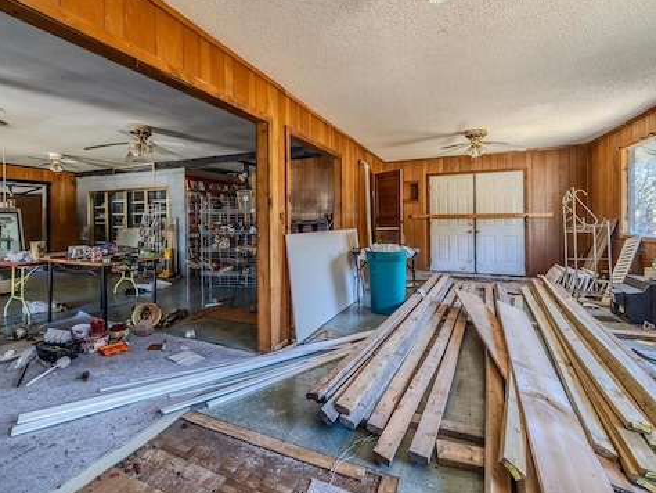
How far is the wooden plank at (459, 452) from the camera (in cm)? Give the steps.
Opposite edges: (435, 451), (484, 458)
Real span: about 24.9 cm
Span in pixels = sqrt((484 - 435)^2 + (458 - 451)^2) = 49 px
Focal length: about 330 px
Depth = focal length * real span / span in pixels = 330 * 24.9 / 49 = 167.7 cm
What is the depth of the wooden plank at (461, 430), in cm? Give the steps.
Opposite edges: (439, 425), (484, 436)
Real span: about 25.7 cm
Span in pixels = sqrt((484 - 439)^2 + (436 - 425)^2) = 46 px
Depth = focal length * real span / span in pixels = 330 * 25.7 / 46 = 184.4 cm
